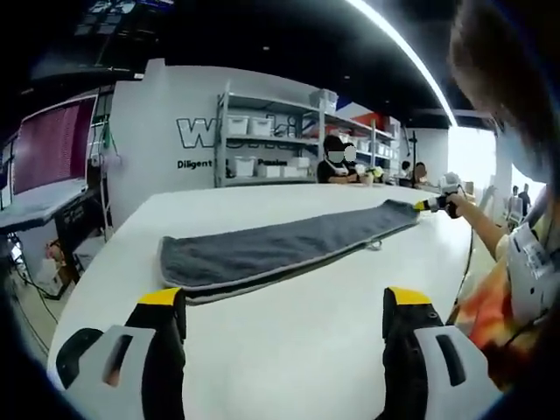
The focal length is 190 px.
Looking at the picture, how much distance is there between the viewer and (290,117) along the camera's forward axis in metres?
3.085

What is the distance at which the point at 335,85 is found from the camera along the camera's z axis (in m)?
3.076

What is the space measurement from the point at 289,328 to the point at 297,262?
0.372 ft

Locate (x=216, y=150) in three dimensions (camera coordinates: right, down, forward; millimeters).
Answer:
(-1002, -892, 2585)

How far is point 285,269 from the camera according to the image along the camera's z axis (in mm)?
246

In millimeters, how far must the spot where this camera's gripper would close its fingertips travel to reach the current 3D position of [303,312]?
90

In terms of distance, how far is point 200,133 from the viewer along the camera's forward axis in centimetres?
239.8

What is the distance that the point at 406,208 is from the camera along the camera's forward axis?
0.536 m

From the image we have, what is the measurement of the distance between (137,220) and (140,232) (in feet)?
0.416

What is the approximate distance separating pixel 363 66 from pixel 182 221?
11.517 ft

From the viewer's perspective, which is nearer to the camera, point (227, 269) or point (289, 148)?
point (227, 269)

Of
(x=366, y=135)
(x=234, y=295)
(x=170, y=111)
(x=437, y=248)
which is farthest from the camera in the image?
(x=366, y=135)

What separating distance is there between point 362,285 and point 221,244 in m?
0.231

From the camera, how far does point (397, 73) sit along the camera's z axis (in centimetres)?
220.6

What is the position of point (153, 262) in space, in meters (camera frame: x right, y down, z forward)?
(-0.219, 0.090, 0.250)

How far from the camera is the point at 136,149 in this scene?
1.901m

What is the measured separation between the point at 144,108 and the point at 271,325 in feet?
9.823

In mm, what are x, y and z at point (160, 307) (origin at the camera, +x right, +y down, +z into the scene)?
(-65, 52, 73)

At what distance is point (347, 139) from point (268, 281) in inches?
136.14

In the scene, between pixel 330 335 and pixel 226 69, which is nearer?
pixel 330 335

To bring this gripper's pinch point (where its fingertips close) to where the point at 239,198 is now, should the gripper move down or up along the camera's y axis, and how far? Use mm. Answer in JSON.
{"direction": "up", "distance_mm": 104}

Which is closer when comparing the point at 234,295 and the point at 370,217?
the point at 234,295

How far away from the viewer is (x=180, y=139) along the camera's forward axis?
2.265 metres

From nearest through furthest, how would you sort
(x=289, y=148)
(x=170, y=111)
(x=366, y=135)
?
(x=170, y=111)
(x=289, y=148)
(x=366, y=135)

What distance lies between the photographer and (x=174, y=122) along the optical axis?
2.139 meters

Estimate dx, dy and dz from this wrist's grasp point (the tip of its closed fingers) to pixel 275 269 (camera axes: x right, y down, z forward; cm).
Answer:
(-0.8, 2.9, 11.9)

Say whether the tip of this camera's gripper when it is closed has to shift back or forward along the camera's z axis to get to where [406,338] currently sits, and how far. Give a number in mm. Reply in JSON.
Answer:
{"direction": "back", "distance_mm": 70}
